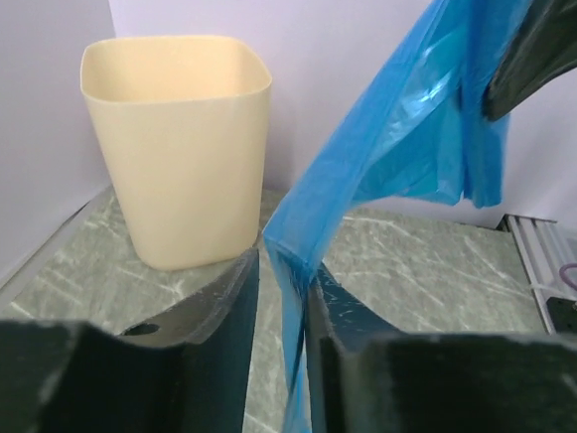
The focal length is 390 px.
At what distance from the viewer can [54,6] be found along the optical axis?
20.09 inches

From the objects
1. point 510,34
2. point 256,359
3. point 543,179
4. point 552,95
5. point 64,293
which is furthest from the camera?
point 543,179

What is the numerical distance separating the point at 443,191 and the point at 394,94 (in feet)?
0.23

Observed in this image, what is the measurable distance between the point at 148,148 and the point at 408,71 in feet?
1.14

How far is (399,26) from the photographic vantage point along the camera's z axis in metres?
0.54

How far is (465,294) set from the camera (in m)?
0.56

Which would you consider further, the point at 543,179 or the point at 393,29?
the point at 543,179

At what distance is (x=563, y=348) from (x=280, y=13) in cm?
61.2

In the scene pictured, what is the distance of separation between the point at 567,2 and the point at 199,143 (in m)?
0.36

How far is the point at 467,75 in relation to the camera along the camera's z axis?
0.416 feet

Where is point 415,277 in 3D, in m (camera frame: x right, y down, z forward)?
(0.192, 0.092, 0.582)

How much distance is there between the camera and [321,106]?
64.0 cm

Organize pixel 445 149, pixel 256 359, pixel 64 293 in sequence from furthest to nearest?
pixel 64 293, pixel 256 359, pixel 445 149

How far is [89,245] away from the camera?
589 mm

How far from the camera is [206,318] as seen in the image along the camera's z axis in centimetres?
8.4

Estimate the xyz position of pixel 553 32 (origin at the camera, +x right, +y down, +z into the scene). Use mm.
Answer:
(86, -60, 123)

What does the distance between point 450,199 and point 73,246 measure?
571 millimetres

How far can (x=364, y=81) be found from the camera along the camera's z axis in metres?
0.60

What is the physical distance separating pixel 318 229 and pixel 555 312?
0.57m

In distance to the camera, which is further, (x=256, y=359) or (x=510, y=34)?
(x=256, y=359)

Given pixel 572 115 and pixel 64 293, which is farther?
pixel 572 115

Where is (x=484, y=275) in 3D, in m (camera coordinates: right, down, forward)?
(0.304, 0.092, 0.595)

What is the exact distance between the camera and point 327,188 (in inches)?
5.04
